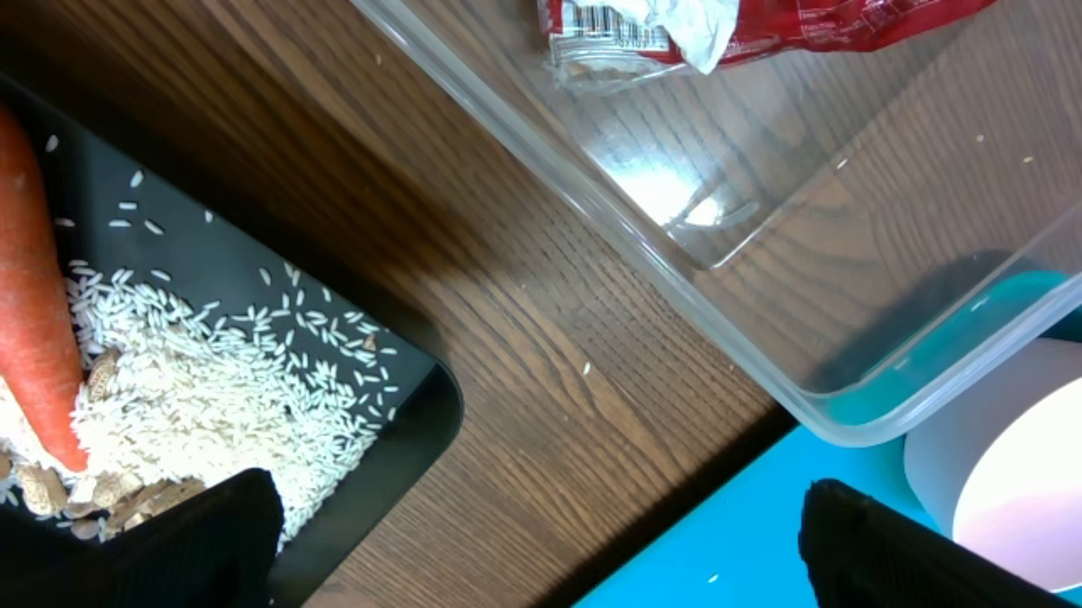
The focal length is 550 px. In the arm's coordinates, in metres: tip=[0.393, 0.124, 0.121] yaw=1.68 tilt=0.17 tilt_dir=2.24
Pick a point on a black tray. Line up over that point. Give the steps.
Black tray: at (212, 259)
Going straight down, the gripper lands at: (494, 278)
Gap right in the picture ≈ -0.098 m
Gap up in the picture ≈ 0.012 m
Picture right, in the arm's axes = (cos(yaw), sin(yaw)) = (cos(1.68), sin(1.68)) = (-0.109, 0.994)
Picture up, in the arm's axes = (-sin(yaw), cos(yaw)) = (-0.994, -0.109)
Move = gap right * picture right + gap up * picture up = -0.098 * (-0.109, 0.994) + 0.012 * (-0.994, -0.109) = (-0.001, -0.099) m
Target = tip + move = (0.393, 0.124) + (-0.001, -0.099) = (0.392, 0.025) m
Length of the move = sqrt((-0.001)^2 + (-0.099)^2) = 0.099 m
Lined up already (within 0.02 m)? 0.099 >= 0.02, so no
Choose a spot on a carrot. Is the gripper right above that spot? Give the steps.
Carrot: at (39, 352)
Going straight down, the gripper lands at: (494, 278)
Gap right in the picture ≈ -0.149 m
Gap up in the picture ≈ -0.014 m
Picture right, in the arm's axes = (cos(yaw), sin(yaw)) = (cos(1.68), sin(1.68)) = (-0.109, 0.994)
Picture up, in the arm's axes = (-sin(yaw), cos(yaw)) = (-0.994, -0.109)
Move = gap right * picture right + gap up * picture up = -0.149 * (-0.109, 0.994) + (-0.014) * (-0.994, -0.109) = (0.030, -0.147) m
Target = tip + move = (0.393, 0.124) + (0.030, -0.147) = (0.423, -0.023) m
Length of the move = sqrt(0.030^2 + (-0.147)^2) = 0.150 m
Lined up (within 0.02 m)? 0.150 >= 0.02, so no
